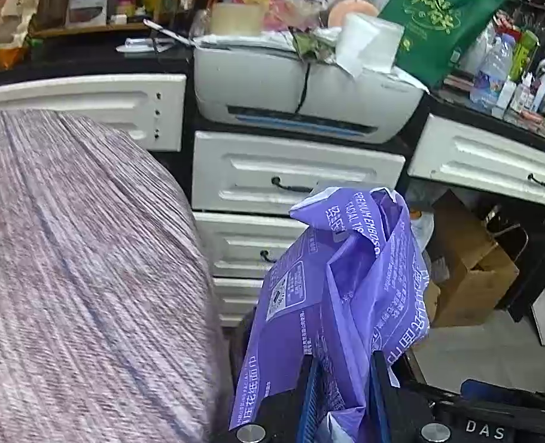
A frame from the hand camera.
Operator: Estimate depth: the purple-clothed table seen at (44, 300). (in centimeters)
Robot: 19.6 cm.
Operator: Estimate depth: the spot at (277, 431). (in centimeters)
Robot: 7.4 cm.
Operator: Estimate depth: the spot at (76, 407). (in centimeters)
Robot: 14.6 cm.
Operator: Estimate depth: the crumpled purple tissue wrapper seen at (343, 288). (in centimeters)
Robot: 12.6 cm.
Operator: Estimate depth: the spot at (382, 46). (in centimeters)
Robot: 57.3 cm.
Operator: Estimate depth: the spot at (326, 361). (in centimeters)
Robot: 10.9 cm.
